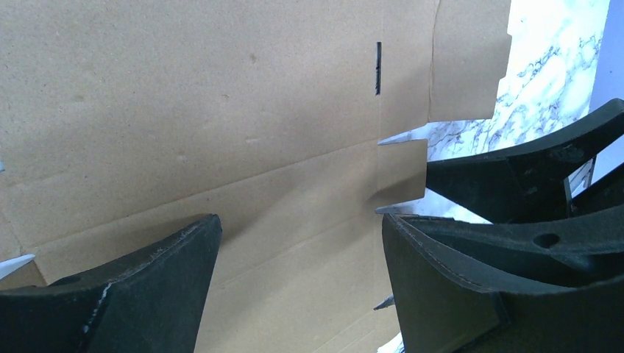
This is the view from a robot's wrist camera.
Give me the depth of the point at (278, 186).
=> 17.0cm
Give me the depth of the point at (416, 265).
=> 10.1cm
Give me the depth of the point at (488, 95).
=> 26.3cm
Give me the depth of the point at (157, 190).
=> 13.3cm
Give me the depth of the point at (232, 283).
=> 17.0cm
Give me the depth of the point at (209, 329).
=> 16.9cm
